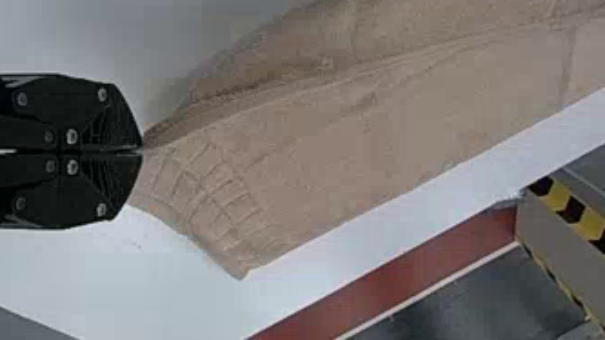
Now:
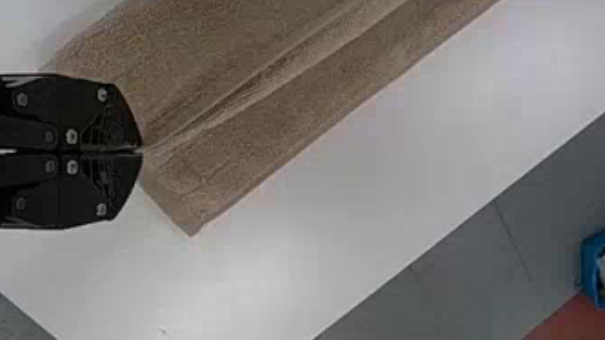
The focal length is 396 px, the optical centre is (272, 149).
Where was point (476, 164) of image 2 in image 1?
[406, 232]
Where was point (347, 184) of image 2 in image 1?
[311, 251]
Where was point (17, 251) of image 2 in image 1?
[65, 308]
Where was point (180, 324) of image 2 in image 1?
[179, 329]
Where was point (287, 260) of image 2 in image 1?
[259, 292]
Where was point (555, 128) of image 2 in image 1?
[468, 207]
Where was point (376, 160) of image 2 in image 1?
[335, 237]
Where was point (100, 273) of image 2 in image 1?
[125, 312]
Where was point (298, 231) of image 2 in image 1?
[270, 278]
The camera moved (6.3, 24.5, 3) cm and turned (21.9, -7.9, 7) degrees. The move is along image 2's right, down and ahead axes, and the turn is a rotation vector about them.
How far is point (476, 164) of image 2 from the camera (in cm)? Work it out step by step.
In image 1: (406, 232)
Lens distortion: small
With the camera's turn undone = (406, 232) rotated by (-21.9, 7.9, -7) degrees = (523, 399)
Disparity in y = 399 − 164 = 235 px
Pixels from centre = 399 − 149 = 250 px
Depth = (focal length × move down − pixels from centre × move ahead) / disparity = (396 × 24.5 − 250 × 3) / 235 = (9702 − 750) / 235 = 8952 / 235 = 38.1 cm
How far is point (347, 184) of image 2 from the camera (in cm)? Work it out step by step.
In image 1: (311, 251)
Lens distortion: small
With the camera's turn undone = (311, 251) rotated by (-21.9, 7.9, -7) degrees = (408, 435)
Disparity in y = 435 − 184 = 251 px
Pixels from centre = 435 − 149 = 286 px
Depth = (focal length × move down − pixels from centre × move ahead) / disparity = (396 × 24.5 − 286 × 3) / 251 = (9702 − 858) / 251 = 8844 / 251 = 35.2 cm
